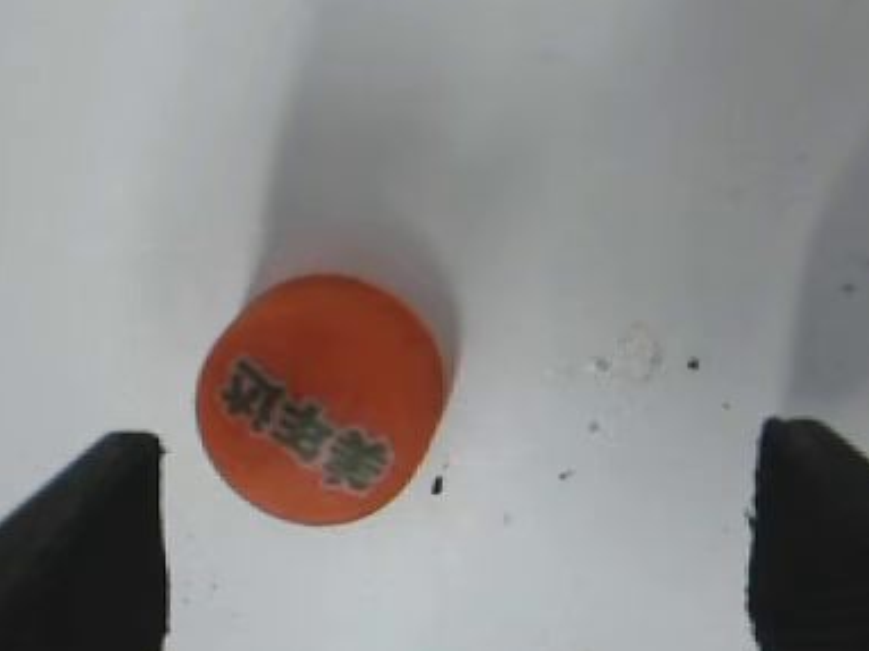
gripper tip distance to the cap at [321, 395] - 2.0 centimeters
